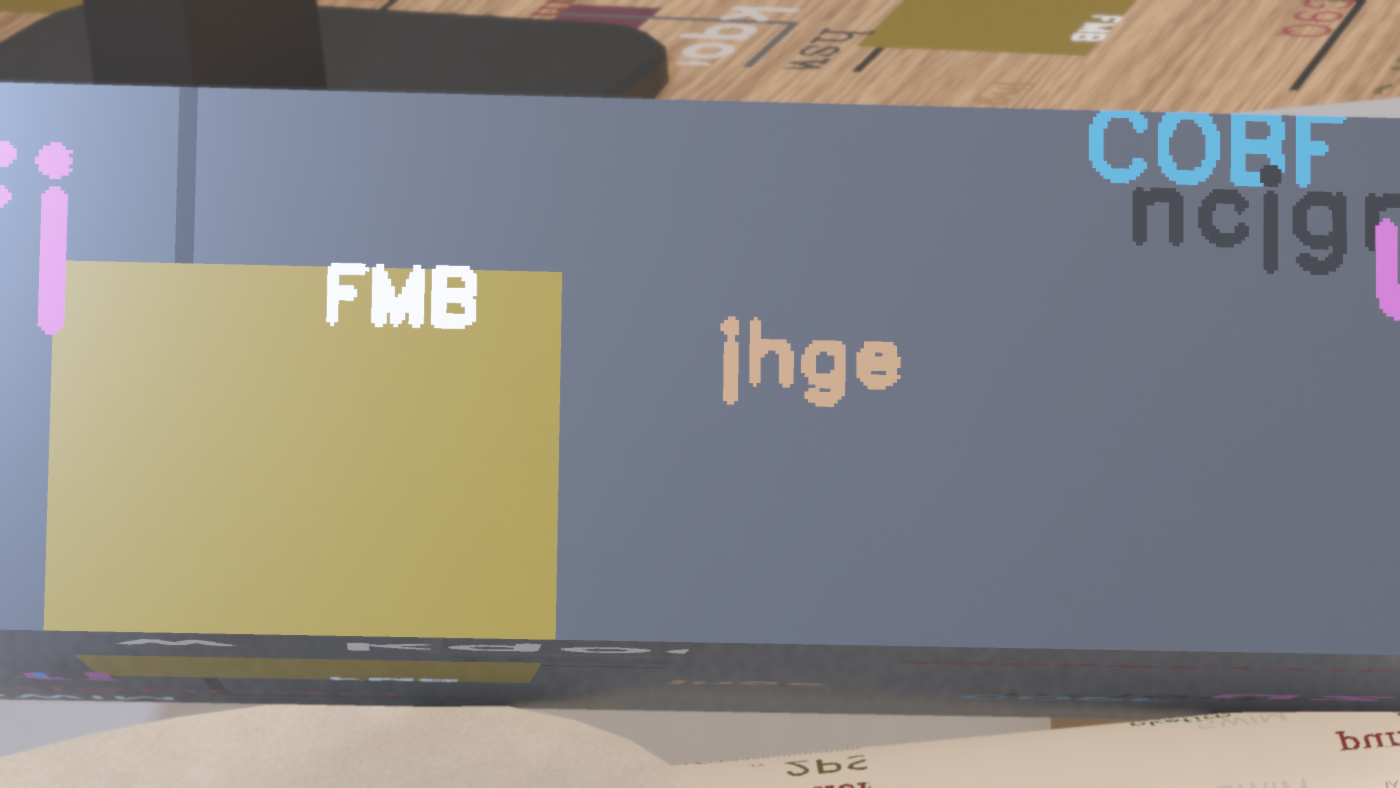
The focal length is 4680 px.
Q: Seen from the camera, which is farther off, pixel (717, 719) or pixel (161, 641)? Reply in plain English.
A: Comparing how far pixel (717, 719) and pixel (161, 641) are from the camera, the farther is pixel (717, 719).
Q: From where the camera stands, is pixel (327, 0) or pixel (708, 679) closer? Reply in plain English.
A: Depth-wise, of pixel (327, 0) and pixel (708, 679), the nearer is pixel (708, 679).
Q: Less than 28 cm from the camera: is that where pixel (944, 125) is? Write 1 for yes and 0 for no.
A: 0
